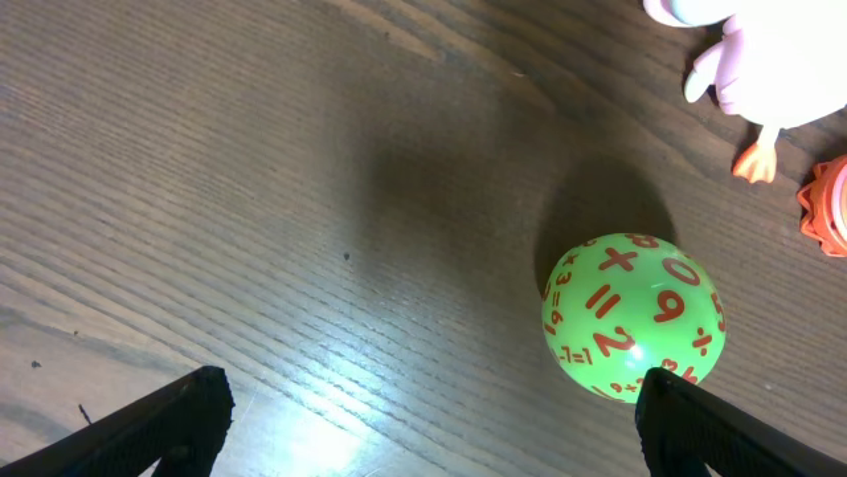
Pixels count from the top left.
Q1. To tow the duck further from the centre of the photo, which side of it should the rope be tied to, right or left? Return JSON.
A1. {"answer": "right"}

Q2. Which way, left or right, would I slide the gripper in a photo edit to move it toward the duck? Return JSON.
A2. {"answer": "right"}

